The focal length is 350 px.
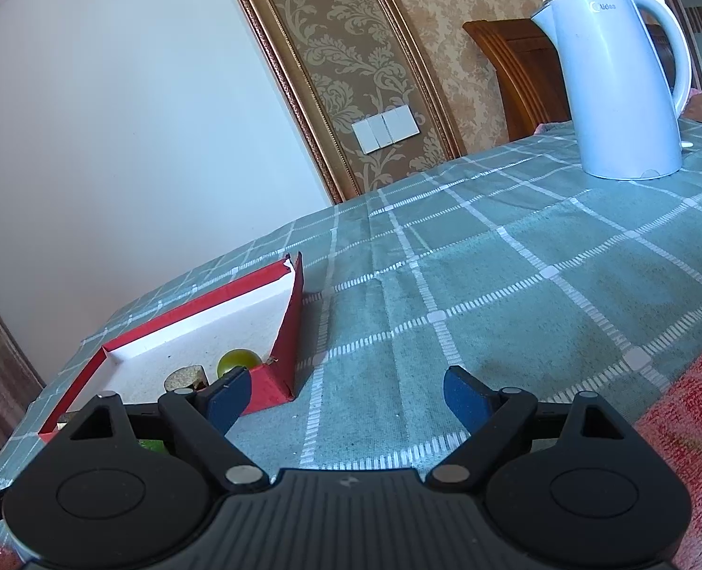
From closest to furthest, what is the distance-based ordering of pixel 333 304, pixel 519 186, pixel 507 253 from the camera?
pixel 507 253
pixel 333 304
pixel 519 186

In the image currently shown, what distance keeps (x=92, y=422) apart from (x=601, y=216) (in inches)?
14.15

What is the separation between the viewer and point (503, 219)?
1.086ft

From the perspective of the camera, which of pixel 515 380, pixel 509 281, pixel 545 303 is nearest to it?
pixel 515 380

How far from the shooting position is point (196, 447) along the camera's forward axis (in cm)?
6.3

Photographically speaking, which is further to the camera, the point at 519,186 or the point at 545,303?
the point at 519,186

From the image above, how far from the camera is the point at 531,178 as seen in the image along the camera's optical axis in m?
0.403

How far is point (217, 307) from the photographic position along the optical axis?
0.388 meters

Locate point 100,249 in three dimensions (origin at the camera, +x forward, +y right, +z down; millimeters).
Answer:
(845, -735, -108)

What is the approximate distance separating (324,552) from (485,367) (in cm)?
16.2

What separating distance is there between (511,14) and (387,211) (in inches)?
42.52

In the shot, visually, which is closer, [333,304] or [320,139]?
[333,304]

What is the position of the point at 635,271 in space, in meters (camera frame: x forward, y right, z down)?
(0.179, 0.191, -0.009)

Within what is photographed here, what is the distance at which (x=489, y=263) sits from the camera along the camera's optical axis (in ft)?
0.895

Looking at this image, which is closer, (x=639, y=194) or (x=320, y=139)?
(x=639, y=194)

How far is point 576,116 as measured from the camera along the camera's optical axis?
32.1 cm

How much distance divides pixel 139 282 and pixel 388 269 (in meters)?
0.872

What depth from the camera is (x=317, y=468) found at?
0.164 metres

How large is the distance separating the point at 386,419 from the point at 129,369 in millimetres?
358

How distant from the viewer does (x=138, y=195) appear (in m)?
0.836

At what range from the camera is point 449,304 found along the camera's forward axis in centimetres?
24.6

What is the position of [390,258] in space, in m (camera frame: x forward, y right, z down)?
(0.358, 0.040, -0.027)

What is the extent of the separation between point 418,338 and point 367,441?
83mm
